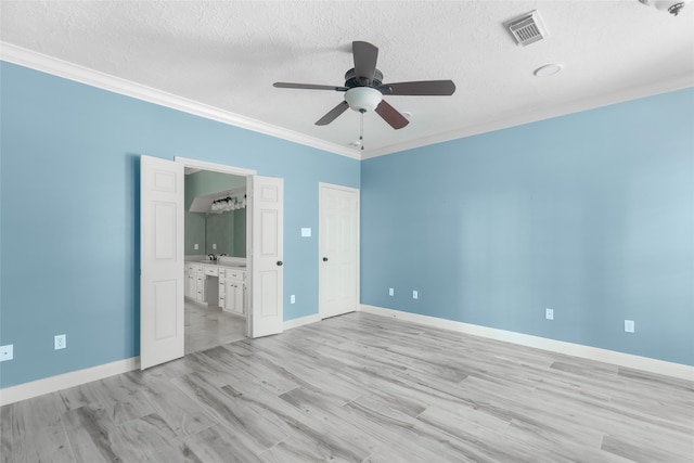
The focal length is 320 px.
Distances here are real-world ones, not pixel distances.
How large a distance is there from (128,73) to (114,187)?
1104 mm

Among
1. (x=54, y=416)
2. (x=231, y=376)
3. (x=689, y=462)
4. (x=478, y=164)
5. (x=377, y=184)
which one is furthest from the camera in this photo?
(x=377, y=184)

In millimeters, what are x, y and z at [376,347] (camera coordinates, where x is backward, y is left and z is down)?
(-3922, -370, 1438)

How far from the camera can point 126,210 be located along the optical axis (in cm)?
325

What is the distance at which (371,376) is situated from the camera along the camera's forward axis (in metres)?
3.12

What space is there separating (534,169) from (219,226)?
6.53m

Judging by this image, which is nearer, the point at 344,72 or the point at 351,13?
the point at 351,13

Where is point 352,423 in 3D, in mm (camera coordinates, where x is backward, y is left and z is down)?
(-2342, -44, 1421)

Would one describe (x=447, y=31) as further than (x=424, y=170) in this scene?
No

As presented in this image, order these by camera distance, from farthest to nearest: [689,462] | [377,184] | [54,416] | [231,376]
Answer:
[377,184] → [231,376] → [54,416] → [689,462]

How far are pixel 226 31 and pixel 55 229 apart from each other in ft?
7.54

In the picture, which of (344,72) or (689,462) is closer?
(689,462)

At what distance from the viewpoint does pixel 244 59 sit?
9.13 ft

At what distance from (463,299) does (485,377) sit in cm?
155

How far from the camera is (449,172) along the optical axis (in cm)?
475

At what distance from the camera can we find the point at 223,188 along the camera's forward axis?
21.1ft

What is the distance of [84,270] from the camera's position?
297 cm

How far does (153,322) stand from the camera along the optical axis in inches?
130

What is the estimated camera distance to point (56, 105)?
2861mm

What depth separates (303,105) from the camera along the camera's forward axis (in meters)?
3.73

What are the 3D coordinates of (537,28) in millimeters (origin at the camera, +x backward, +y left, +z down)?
(-2344, -1410, -1502)

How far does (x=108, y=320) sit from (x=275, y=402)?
1906 millimetres

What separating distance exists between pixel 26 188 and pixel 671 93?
6074 millimetres
